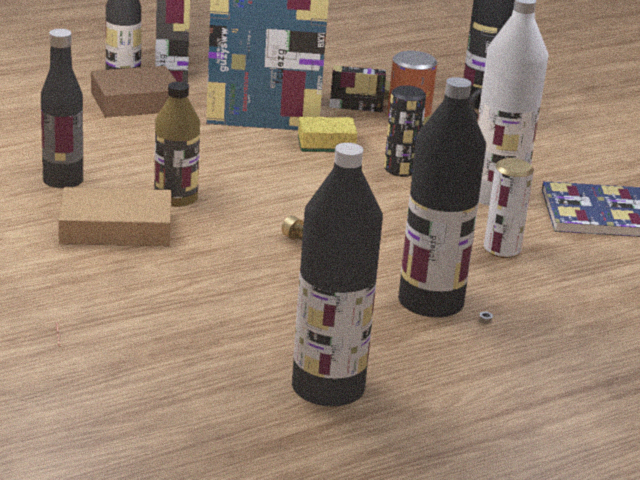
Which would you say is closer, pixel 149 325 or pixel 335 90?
pixel 149 325

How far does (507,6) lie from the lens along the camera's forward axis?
2355 millimetres

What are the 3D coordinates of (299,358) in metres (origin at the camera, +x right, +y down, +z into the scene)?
(-0.024, 0.137, 1.640)

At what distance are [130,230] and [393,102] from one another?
467mm

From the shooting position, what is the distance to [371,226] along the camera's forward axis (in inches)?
60.87

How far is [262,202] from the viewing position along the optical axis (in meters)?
2.083

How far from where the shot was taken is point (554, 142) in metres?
2.344

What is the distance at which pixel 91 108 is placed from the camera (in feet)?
7.652

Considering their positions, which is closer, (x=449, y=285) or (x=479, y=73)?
(x=449, y=285)

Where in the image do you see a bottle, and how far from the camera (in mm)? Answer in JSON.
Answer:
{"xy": [337, 284], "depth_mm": 1567}

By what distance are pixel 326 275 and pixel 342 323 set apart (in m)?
0.064

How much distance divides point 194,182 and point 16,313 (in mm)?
382

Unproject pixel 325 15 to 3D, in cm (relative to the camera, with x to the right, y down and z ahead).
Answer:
(0.9, -35.2, 221.6)

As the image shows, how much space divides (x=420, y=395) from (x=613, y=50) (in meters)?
1.278

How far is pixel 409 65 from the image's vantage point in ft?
7.561

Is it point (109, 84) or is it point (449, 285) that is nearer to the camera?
point (449, 285)

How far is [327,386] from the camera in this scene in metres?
1.633

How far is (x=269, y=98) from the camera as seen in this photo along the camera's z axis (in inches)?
89.98
